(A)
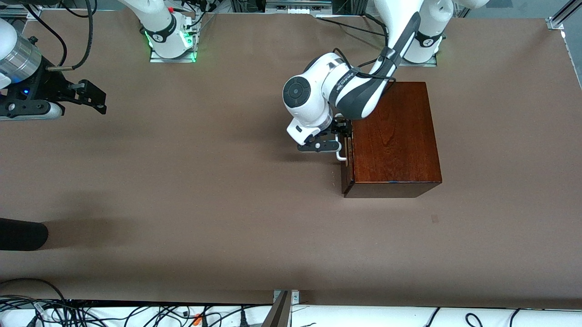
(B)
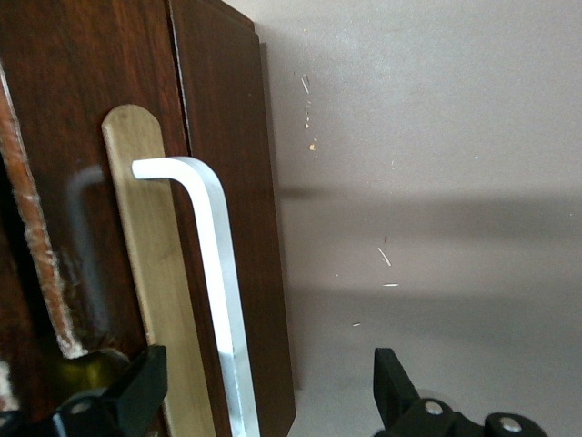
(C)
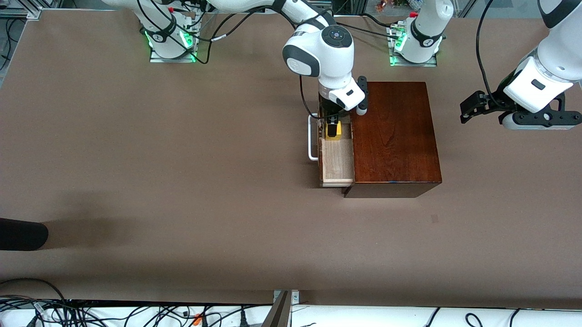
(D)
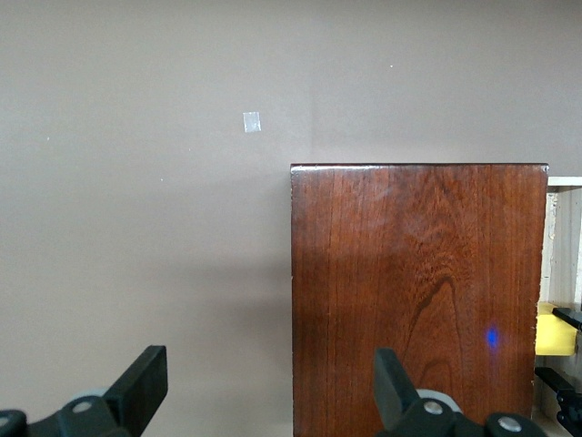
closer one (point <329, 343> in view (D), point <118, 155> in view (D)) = point <329, 343> in view (D)
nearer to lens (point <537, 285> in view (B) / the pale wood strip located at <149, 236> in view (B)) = pale wood strip located at <149, 236> in view (B)
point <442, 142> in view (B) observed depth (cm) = 24
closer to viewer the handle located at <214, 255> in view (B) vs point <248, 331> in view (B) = handle located at <214, 255> in view (B)
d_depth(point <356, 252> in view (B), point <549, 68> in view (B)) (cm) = 7
